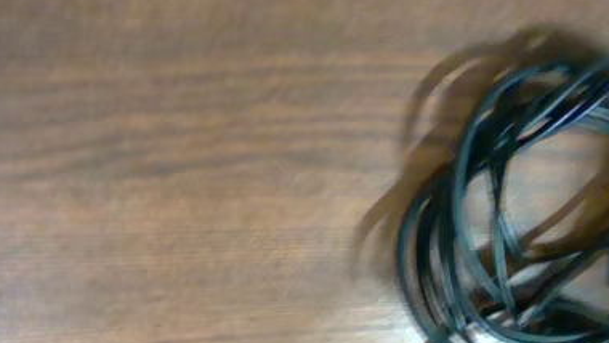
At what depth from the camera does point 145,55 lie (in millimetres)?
178

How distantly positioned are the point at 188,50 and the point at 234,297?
8.8cm

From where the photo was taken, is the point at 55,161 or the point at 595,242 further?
the point at 595,242

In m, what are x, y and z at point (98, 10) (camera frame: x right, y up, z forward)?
(-0.064, 0.051, 0.174)

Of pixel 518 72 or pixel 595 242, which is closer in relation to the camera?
pixel 518 72

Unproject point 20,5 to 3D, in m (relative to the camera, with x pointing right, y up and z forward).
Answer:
(-0.087, 0.050, 0.171)

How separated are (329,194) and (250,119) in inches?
1.54

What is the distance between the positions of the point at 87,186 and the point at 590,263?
0.658ft

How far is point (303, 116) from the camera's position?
188mm

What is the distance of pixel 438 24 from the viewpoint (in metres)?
0.190

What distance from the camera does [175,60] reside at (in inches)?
7.06

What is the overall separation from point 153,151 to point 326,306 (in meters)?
0.085

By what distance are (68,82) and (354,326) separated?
133 mm

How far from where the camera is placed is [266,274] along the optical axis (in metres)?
0.193

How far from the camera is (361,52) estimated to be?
18.8 cm

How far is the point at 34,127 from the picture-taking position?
176 mm

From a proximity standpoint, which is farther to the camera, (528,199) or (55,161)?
(528,199)

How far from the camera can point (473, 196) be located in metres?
0.201

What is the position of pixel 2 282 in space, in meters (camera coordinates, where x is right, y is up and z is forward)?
(-0.100, -0.038, 0.181)

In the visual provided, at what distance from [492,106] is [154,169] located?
0.404 feet

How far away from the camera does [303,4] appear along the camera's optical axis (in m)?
0.183
